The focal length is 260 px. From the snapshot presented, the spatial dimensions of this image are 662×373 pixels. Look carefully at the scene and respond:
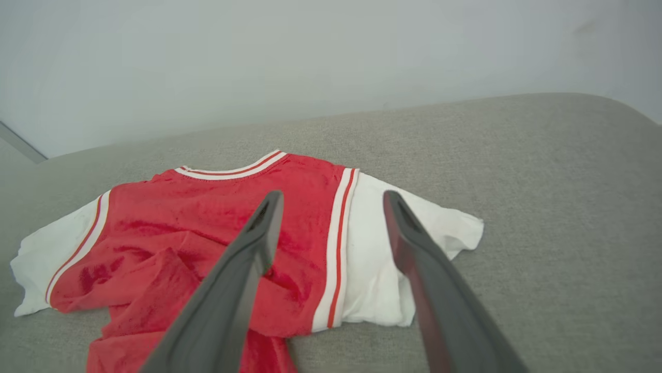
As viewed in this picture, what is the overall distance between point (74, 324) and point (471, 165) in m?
0.405

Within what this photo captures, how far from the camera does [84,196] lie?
341mm

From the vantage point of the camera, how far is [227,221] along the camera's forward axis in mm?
243

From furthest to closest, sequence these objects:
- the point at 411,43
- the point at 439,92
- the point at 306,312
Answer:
the point at 439,92 → the point at 411,43 → the point at 306,312

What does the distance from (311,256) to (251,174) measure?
13.4cm

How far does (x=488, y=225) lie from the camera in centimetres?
20.9

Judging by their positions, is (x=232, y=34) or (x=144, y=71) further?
(x=144, y=71)

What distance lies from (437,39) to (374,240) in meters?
0.409

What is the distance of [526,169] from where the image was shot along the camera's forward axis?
0.798 feet

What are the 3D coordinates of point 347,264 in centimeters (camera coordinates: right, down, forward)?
(1.4, 6.4, 20.1)

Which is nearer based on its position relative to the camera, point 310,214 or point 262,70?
point 310,214

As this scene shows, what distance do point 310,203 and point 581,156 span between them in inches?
10.89

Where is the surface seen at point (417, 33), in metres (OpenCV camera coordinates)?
(0.153, -0.263, 0.435)

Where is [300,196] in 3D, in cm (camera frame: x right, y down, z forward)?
(-3.0, 1.2, 25.7)

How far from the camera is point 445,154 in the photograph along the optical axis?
0.905 feet

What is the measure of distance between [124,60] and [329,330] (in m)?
0.639

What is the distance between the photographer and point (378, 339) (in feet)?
0.551

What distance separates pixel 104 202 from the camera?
0.295m

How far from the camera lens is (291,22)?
17.08 inches

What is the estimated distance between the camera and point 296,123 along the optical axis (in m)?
0.394

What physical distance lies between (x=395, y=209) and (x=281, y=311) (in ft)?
0.405

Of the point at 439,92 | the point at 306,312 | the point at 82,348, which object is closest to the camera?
the point at 306,312

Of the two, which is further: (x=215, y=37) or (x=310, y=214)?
(x=215, y=37)
